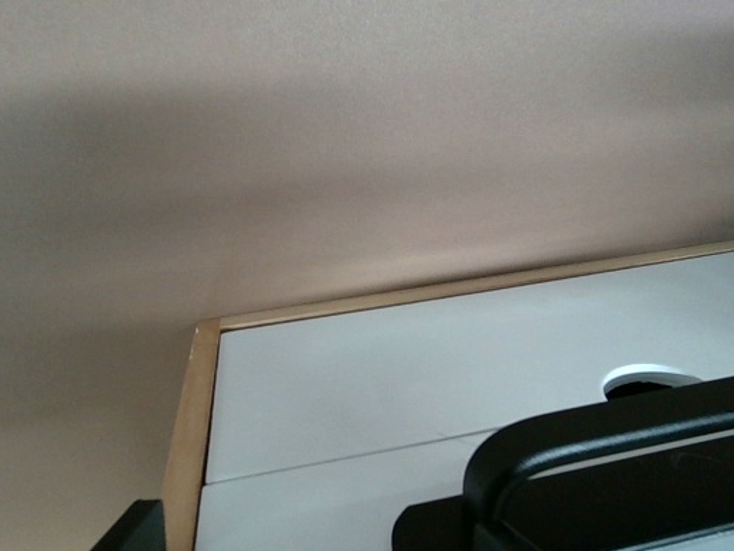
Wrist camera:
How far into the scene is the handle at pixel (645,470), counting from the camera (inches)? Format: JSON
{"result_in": 5.9}

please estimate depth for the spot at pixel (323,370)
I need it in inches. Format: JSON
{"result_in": 9.2}

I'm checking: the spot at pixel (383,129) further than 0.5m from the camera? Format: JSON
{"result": false}

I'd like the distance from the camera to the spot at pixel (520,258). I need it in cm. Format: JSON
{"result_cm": 29.7}

